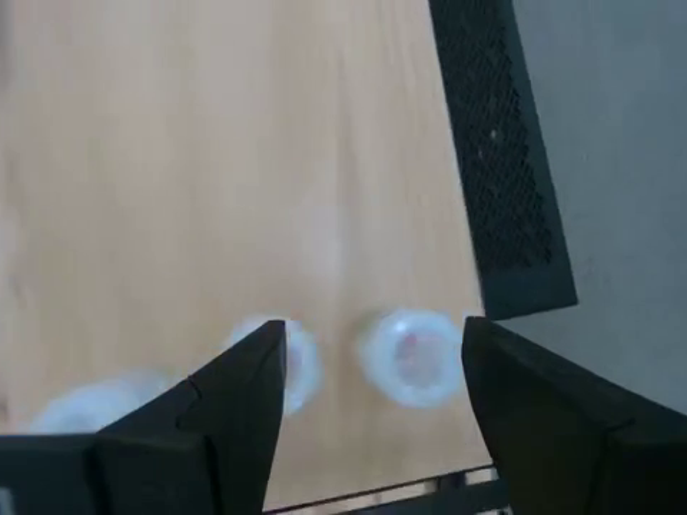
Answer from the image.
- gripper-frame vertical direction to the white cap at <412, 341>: down
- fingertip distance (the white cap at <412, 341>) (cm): 11.2
